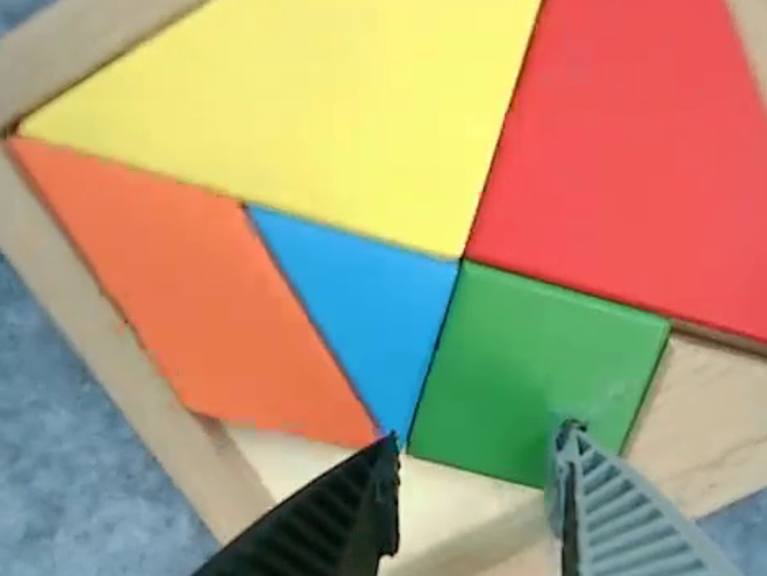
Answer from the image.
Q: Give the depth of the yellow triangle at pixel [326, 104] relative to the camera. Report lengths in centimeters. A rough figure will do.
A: 11
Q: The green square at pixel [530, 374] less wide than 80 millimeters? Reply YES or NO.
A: YES
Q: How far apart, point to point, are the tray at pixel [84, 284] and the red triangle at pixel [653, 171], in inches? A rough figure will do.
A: 4
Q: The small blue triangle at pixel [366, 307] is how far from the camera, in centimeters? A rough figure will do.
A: 12
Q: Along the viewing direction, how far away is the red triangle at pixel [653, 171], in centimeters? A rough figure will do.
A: 11
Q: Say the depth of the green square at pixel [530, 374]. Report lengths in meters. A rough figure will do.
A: 0.12
